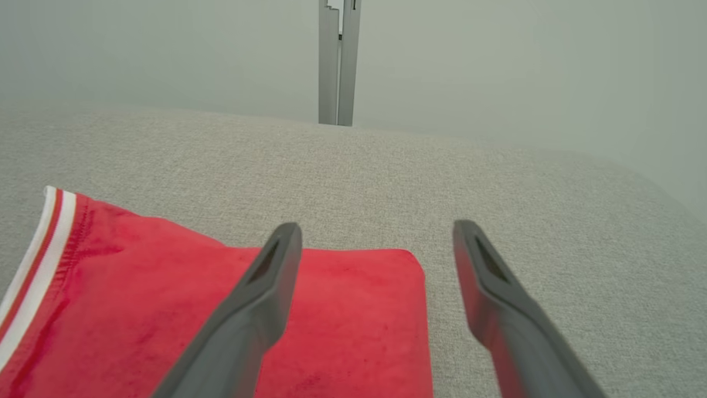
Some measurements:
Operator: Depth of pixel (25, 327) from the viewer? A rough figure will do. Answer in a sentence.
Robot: In this image, the depth of pixel (25, 327) is roughly 17 cm.
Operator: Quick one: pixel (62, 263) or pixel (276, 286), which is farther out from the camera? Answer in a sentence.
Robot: Between pixel (276, 286) and pixel (62, 263), the more distant from the lens is pixel (62, 263).
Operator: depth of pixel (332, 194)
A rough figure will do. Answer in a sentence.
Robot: The estimated depth of pixel (332, 194) from the camera is 34 cm.
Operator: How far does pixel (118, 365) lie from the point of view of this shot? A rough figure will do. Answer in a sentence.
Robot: The depth of pixel (118, 365) is 17 cm.
